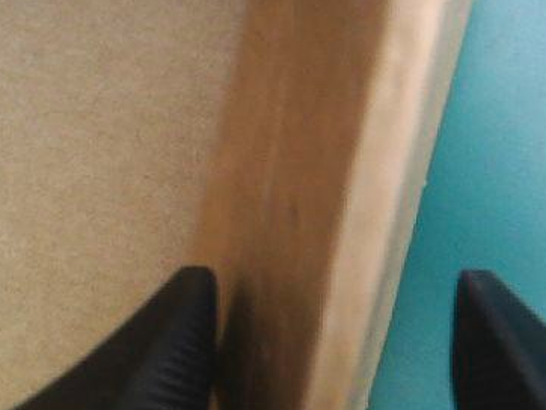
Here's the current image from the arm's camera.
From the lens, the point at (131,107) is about 19.6 cm away.
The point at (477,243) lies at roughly 19.4 cm from the camera.
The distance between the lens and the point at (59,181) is 20.2 cm.
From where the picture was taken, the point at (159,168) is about 19.6 cm away.
